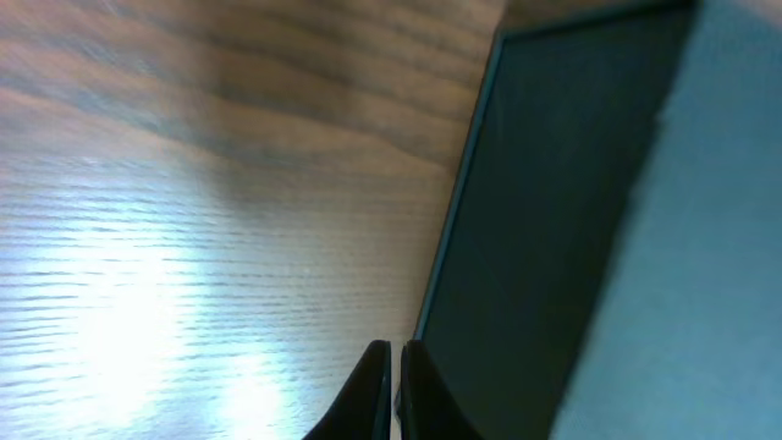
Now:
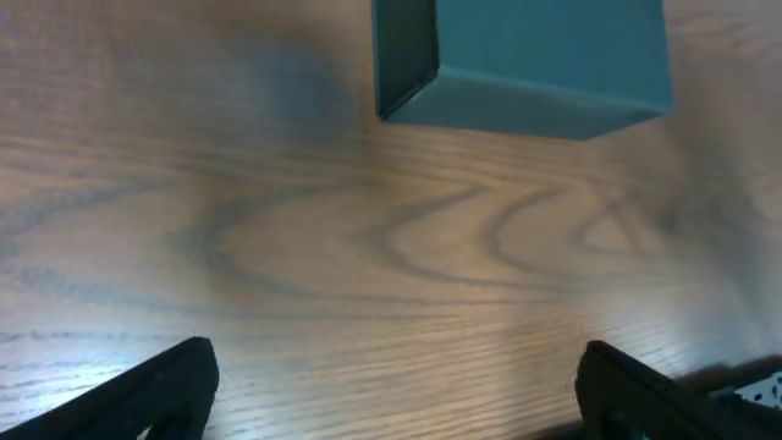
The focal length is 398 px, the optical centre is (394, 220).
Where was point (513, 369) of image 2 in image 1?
out of view
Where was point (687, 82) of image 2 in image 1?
out of view
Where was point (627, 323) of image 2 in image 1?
out of view
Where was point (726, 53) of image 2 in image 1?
out of view
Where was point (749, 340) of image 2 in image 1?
out of view
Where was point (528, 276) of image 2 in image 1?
out of view
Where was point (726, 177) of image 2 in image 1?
out of view
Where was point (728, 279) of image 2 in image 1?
out of view
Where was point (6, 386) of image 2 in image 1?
out of view
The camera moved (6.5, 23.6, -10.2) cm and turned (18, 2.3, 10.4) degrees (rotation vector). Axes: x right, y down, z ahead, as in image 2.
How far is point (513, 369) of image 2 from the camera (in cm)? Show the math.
In image 1: out of view, so can't triangulate
Estimated depth ~ 31.2 cm
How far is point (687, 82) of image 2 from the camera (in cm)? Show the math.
In image 1: out of view, so can't triangulate
Estimated depth ~ 44.9 cm
